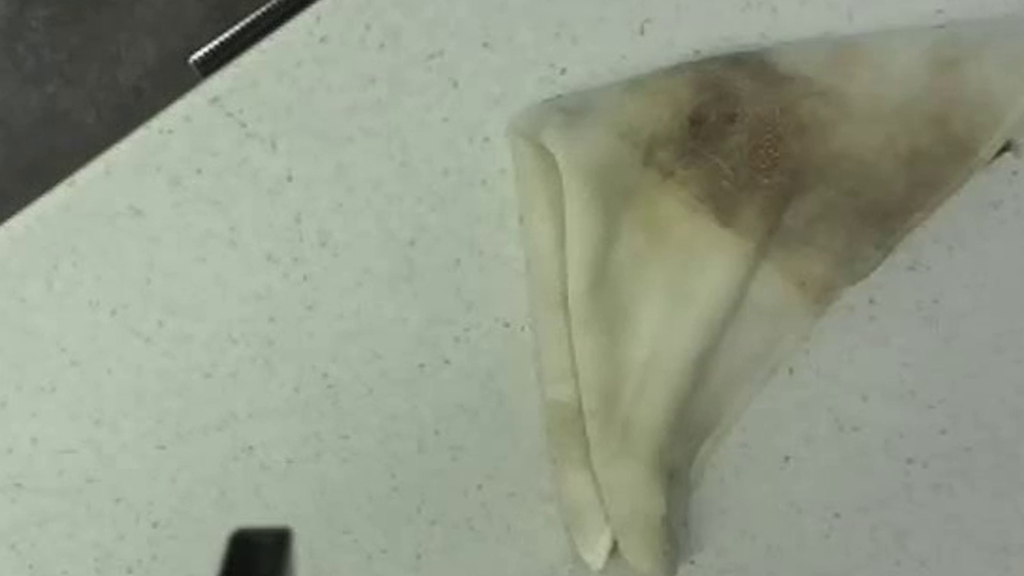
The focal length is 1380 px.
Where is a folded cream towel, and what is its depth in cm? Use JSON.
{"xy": [733, 226], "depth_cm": 50.7}
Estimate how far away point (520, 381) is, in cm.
53.7
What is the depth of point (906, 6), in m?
0.51
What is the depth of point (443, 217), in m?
0.52
